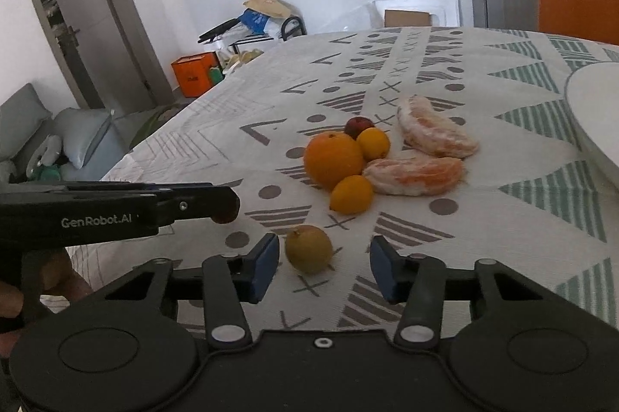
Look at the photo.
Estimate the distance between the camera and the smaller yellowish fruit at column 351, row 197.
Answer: About 0.197 m.
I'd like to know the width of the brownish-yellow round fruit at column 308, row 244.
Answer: Somewhere near 0.024 m.
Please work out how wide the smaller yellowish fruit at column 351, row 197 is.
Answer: About 0.026 m.
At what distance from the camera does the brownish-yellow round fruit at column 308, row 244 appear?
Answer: I'd estimate 0.164 m.
